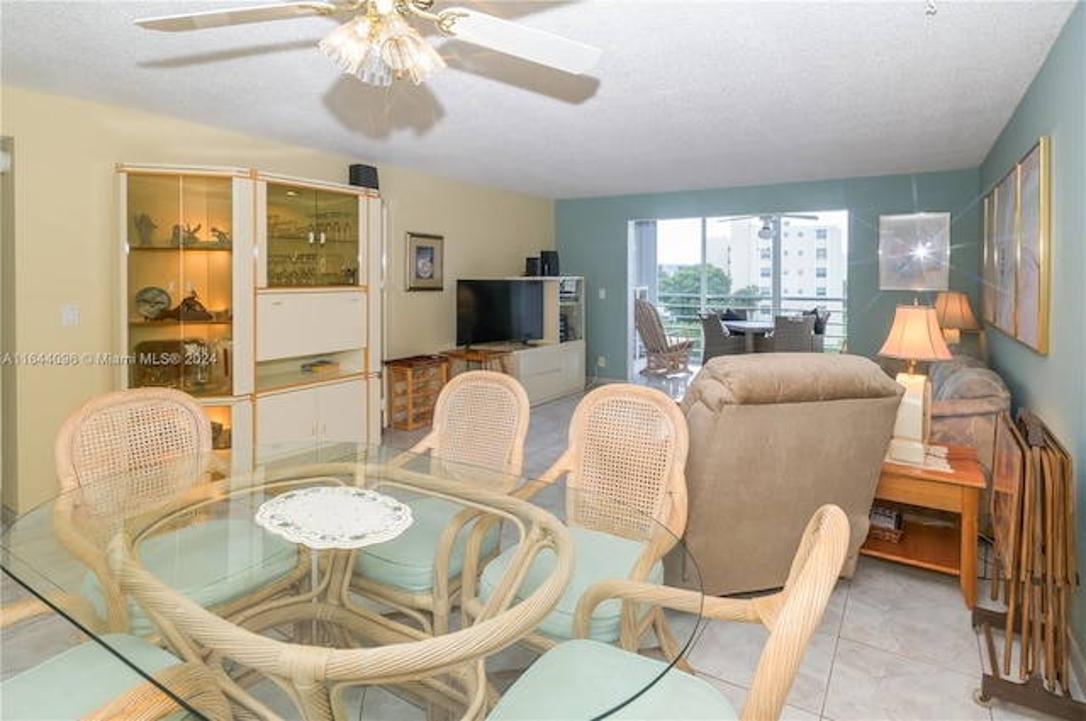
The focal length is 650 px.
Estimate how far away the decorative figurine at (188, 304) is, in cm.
394.3
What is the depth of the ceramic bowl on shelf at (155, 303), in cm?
388.1
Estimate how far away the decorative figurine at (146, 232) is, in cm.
384.2
